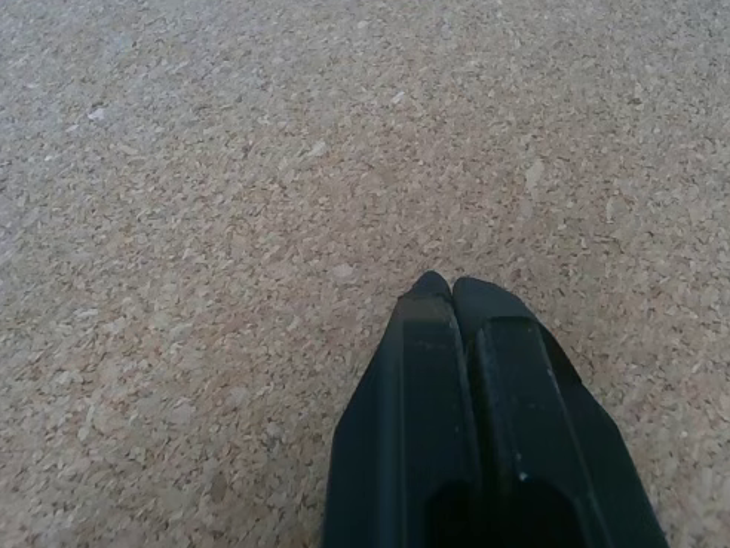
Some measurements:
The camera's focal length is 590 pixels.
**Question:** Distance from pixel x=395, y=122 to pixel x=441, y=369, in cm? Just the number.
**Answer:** 8.2

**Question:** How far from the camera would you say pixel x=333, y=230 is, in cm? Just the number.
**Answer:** 12.1

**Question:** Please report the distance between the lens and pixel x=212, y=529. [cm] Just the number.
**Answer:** 9.0

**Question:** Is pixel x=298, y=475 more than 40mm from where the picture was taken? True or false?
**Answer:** true

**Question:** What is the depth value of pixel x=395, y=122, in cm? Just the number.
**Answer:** 13.9

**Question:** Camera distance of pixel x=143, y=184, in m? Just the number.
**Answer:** 0.136

